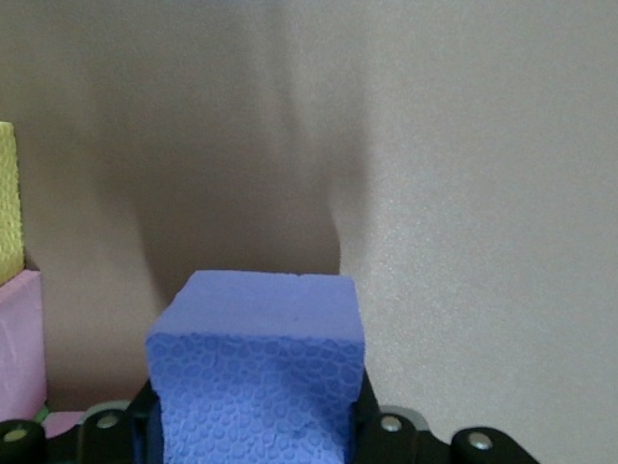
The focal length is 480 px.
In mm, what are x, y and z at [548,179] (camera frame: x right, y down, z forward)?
(91, -20, 184)

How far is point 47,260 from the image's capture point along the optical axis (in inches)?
7.49

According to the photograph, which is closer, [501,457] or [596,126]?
[501,457]

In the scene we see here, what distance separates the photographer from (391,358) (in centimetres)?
20.7

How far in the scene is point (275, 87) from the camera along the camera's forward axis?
17.1 cm

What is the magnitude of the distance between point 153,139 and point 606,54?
165 millimetres

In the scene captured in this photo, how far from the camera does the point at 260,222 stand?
0.612 feet

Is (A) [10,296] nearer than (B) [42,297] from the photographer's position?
Yes

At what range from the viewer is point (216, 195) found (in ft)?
0.601

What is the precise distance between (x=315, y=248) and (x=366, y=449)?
3.72 inches

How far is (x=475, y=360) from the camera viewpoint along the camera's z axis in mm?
208

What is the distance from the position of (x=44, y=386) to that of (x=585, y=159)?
0.782 ft

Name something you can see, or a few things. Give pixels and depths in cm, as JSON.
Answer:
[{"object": "purple block", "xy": [260, 389], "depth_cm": 13.0}]

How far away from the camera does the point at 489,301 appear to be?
0.653 ft

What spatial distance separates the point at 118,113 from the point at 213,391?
10.6cm

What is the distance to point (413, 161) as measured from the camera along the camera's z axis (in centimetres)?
18.1

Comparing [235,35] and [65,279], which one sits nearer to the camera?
[235,35]

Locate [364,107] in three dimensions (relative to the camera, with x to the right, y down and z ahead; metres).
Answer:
(0.020, -0.045, 0.174)
